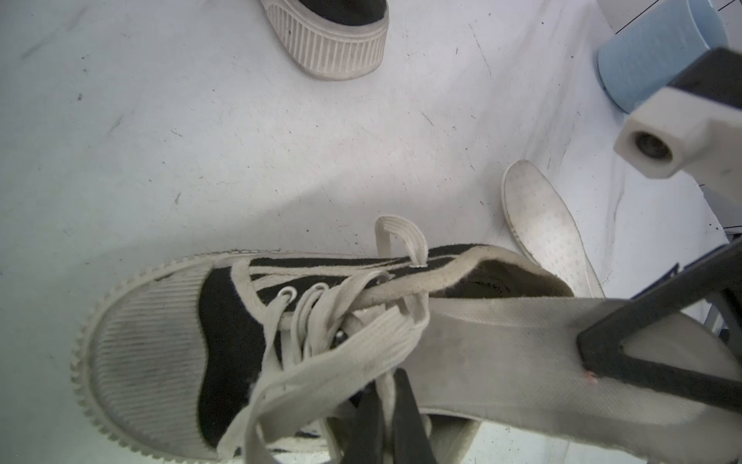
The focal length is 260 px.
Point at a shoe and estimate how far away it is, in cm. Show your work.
Position in the image: (331, 33)
Opposite edges: (280, 40), (385, 40)
Size in the image = 385 - 280 = 105 px
True size ≈ 7.2 cm
Depth = focal length × true size / size in the image = 260 × 7.2 / 105 = 17.8 cm
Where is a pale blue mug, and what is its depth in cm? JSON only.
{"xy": [658, 45], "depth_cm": 28.3}
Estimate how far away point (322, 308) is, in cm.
8.6
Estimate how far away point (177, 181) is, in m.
0.149
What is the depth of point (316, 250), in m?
0.170
